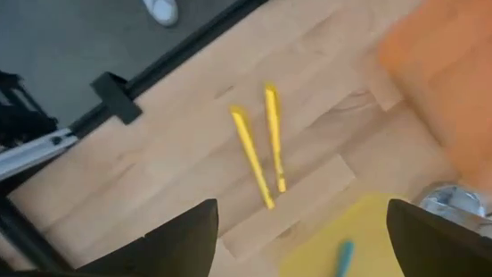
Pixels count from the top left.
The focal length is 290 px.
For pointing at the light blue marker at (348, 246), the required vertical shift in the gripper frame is down.
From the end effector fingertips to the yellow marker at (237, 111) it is 26.5 centimetres.
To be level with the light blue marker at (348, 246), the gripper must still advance 22.5 centimetres.
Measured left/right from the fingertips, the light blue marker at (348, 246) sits 8.3 centimetres right.
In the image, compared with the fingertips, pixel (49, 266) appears lower.
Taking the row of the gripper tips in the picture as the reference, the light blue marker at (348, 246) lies below it.
